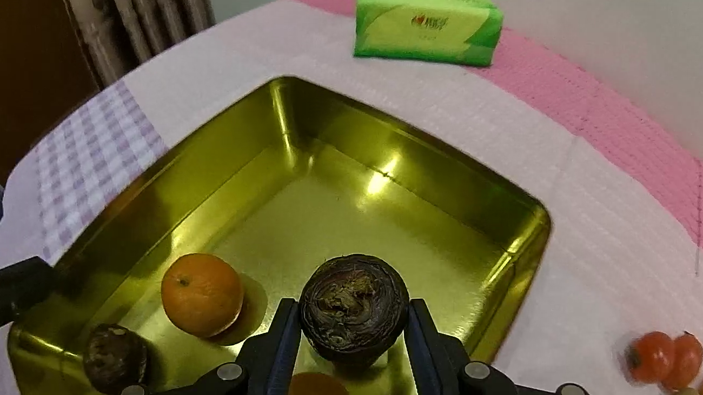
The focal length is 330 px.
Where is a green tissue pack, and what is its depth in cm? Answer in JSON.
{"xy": [426, 20], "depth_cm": 24.2}
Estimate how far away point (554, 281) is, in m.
0.16
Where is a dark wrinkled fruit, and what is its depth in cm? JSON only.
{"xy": [353, 310], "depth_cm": 10.8}
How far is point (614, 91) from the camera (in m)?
0.27
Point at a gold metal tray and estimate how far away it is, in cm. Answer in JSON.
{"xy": [526, 282], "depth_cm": 11.7}
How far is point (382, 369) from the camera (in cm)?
14.2
